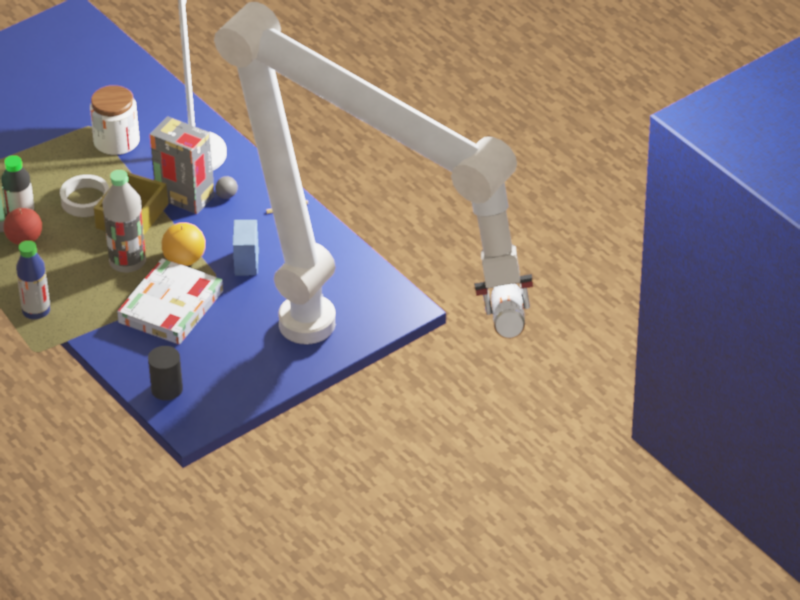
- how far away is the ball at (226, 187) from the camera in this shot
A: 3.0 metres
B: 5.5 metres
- B: 5.5 metres
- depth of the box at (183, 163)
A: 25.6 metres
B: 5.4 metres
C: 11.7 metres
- B: 5.4 metres
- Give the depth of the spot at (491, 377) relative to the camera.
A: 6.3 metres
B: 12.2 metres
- A: 6.3 metres
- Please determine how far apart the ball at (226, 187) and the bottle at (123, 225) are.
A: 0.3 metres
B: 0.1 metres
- A: 0.3 metres
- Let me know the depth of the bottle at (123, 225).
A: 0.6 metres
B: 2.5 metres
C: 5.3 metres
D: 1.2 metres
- C: 5.3 metres
